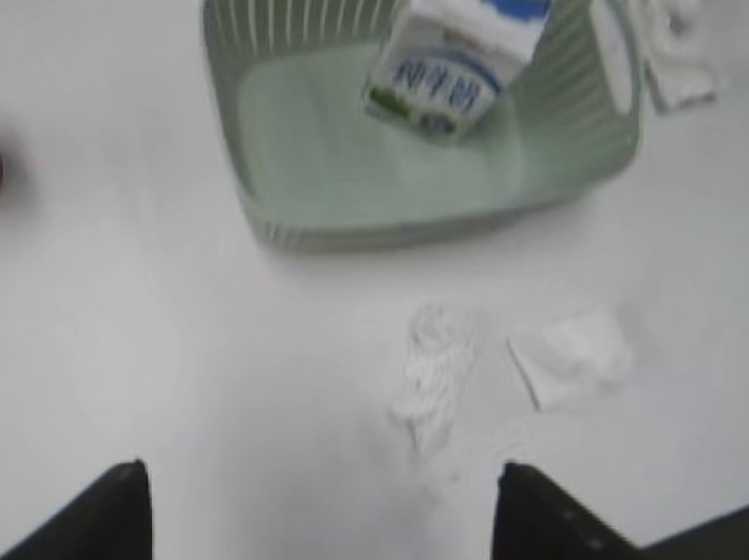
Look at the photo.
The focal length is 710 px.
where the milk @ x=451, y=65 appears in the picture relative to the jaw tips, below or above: above
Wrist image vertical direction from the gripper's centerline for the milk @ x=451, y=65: up
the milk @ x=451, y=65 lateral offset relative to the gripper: 67 mm to the right
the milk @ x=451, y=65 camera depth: 356 mm
